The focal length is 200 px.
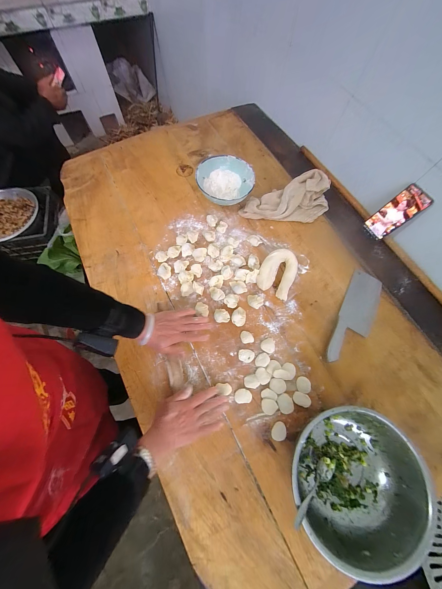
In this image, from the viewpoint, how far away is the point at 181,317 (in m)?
0.495

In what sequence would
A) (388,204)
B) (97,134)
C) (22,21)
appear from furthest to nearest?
(97,134)
(22,21)
(388,204)

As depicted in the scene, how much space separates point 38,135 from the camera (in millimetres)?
980

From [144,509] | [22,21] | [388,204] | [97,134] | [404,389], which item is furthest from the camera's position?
[97,134]

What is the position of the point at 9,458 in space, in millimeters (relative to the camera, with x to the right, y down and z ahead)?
(-174, 135, 165)

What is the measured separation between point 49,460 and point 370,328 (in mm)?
755

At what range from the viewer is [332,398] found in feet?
1.574

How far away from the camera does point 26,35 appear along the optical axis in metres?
1.068

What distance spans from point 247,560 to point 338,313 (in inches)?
21.94

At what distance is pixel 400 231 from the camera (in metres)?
0.614

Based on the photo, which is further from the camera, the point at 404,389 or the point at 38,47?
the point at 38,47

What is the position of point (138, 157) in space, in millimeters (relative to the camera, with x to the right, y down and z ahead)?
(-289, -483, 703)

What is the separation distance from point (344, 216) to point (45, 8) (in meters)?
1.798

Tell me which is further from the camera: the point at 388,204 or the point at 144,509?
the point at 144,509

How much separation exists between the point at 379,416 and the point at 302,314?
257 mm

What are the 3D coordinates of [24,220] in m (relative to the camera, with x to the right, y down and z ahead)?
(-1.044, -0.392, 1.063)

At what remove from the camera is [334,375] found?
0.498 metres

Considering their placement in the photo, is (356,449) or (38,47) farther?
(38,47)

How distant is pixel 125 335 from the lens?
423 millimetres

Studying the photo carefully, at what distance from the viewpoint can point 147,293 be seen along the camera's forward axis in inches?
21.64

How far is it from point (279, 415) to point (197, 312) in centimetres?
30.9

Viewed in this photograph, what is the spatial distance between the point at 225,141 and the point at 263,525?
1.115 meters

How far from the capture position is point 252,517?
0.409 metres
